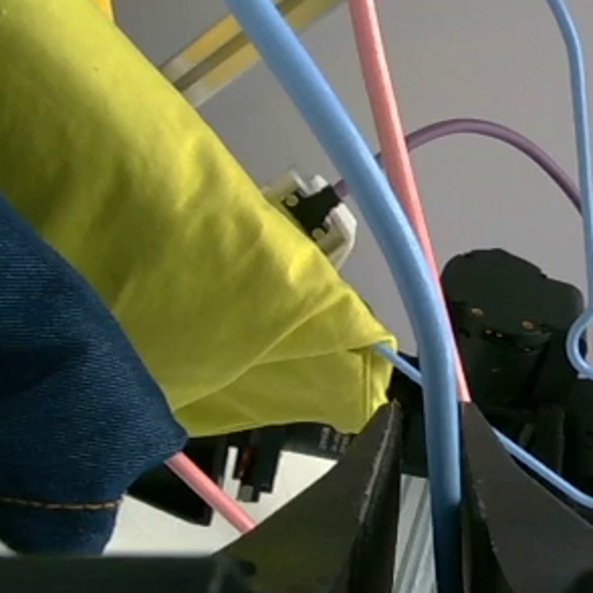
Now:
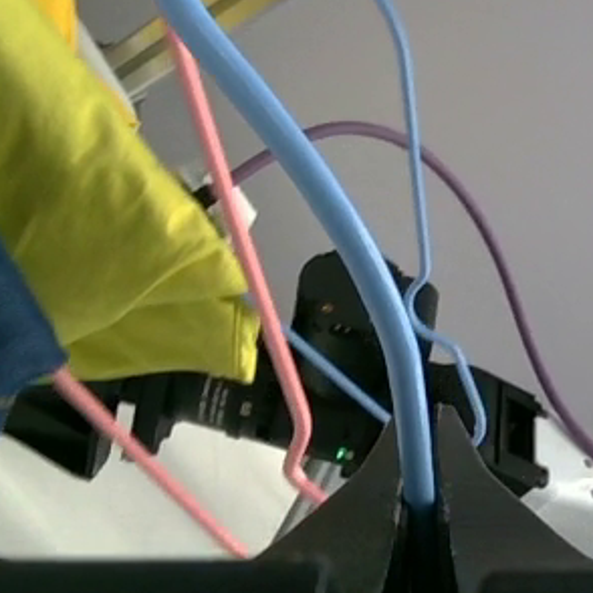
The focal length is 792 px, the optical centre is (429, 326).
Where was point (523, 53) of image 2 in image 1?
[592, 46]
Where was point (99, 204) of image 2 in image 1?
[209, 255]
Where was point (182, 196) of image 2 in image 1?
[299, 236]
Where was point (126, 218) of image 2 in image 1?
[240, 269]
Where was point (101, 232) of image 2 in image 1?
[211, 289]
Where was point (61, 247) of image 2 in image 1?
[164, 308]
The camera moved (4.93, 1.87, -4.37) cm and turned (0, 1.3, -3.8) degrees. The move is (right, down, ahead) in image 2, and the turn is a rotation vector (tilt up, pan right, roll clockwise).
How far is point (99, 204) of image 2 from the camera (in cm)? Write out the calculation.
Match in image 1: (209, 255)
Lens distortion: small
Corrected for the turn = (209, 255) rotated by (0, -1.3, 3.8) degrees = (195, 239)
Parallax in x = 195 - 99 = 96 px
Pixels from centre = 195 - 429 = -234 px
Depth = (focal length × move right - pixels from centre × move ahead) / parallax = (792 × 4.93 - (-234) × (-4.37)) / 96 = (3904.56 - 1022.58) / 96 = 2881.98 / 96 = 30.0 cm
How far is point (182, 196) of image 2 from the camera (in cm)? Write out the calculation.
Match in image 1: (299, 236)
Lens distortion: small
Corrected for the turn = (299, 236) rotated by (0, -1.3, 3.8) degrees = (287, 227)
Parallax in x = 287 - 182 = 105 px
Pixels from centre = 287 - 429 = -142 px
Depth = (focal length × move right - pixels from centre × move ahead) / parallax = (792 × 4.93 - (-142) × (-4.37)) / 105 = (3904.56 - 620.54) / 105 = 3284.02 / 105 = 31.3 cm
